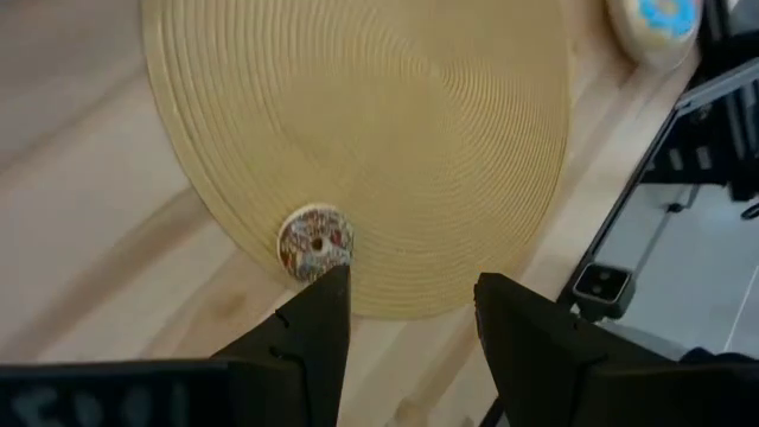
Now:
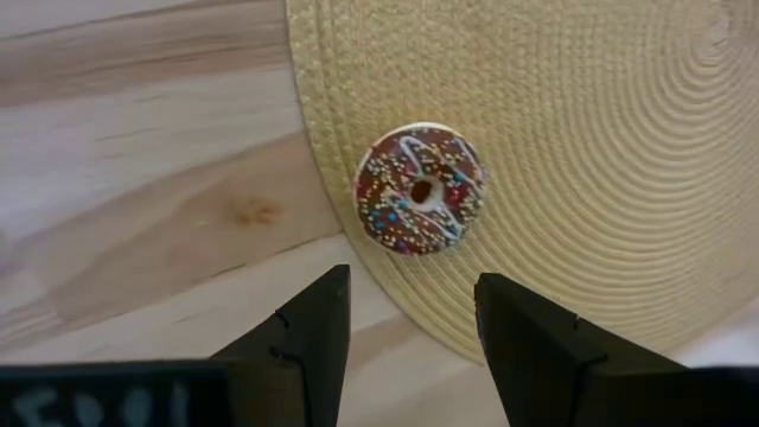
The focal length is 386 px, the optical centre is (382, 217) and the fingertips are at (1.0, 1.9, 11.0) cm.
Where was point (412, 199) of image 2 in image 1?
[314, 251]
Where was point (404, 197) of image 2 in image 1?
[309, 253]
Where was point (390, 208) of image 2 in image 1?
[304, 263]
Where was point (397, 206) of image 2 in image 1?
[307, 260]
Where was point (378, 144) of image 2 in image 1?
[281, 234]
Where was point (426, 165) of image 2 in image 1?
[311, 233]
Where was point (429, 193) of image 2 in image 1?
[322, 244]
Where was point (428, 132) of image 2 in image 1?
[303, 216]
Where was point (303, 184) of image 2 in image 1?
[251, 274]
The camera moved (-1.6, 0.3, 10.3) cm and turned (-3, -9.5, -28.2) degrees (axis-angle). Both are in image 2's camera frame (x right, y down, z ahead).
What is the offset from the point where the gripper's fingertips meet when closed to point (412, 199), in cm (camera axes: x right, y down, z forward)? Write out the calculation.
Same point in image 1: (314, 251)
Lens distortion: small
With the camera's turn undone = (314, 251) rotated by (3, 9.5, 28.2) degrees = (373, 211)
Shift in x = 373 − 412 = -39 px
Pixels from centre = 373 − 382 = -9 px
Depth = (focal length × move right − pixels from centre × move ahead) / shift = (386 × (-1.6) − (-9) × 10.3) / (-39) = (-617.6 − (-92.7)) / (-39) = -524.9 / (-39) = 13.5 cm
Right of the camera = (x − centre x) × depth / focal length = (412 − 382) × 13.5 / 386 = 1.0 cm
Down from the camera = (y − centre y) × depth / focal length = (199 − 217) × 13.5 / 386 = -0.6 cm
Offset = (right, down, depth) − fingertips = (1.0, -0.6, 13.5) − (1.0, 1.9, 11.0) = (0.0, -2.5, 2.5) cm
Between the fingers? no
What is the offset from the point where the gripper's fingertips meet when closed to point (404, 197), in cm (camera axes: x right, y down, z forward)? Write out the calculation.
Same point in image 1: (309, 253)
Lens distortion: small
With the camera's turn undone = (309, 253) rotated by (3, 9.5, 28.2) degrees = (368, 210)
Shift in x = 368 − 404 = -36 px
Pixels from centre = 368 − 382 = -14 px
Depth = (focal length × move right − pixels from centre × move ahead) / shift = (386 × (-1.6) − (-14) × 10.3) / (-36) = (-617.6 − (-144.2)) / (-36) = -473.4 / (-36) = 13.1 cm
Right of the camera = (x − centre x) × depth / focal length = (404 − 382) × 13.1 / 386 = 0.7 cm
Down from the camera = (y − centre y) × depth / focal length = (197 − 217) × 13.1 / 386 = -0.7 cm
Offset = (right, down, depth) − fingertips = (0.7, -0.7, 13.1) − (1.0, 1.9, 11.0) = (-0.3, -2.6, 2.1) cm
Between the fingers? no
